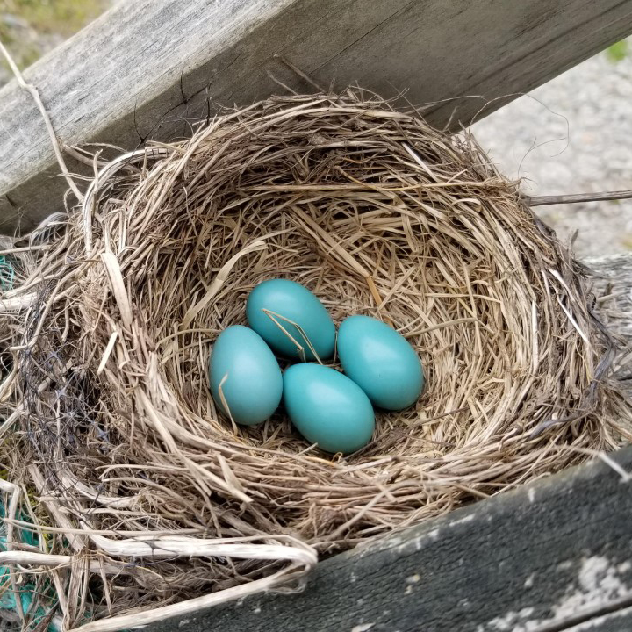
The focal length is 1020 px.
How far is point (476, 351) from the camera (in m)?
0.294
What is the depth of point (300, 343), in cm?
30.3
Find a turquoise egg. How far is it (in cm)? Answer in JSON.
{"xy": [245, 376], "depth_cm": 28.0}
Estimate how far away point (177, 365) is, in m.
0.282
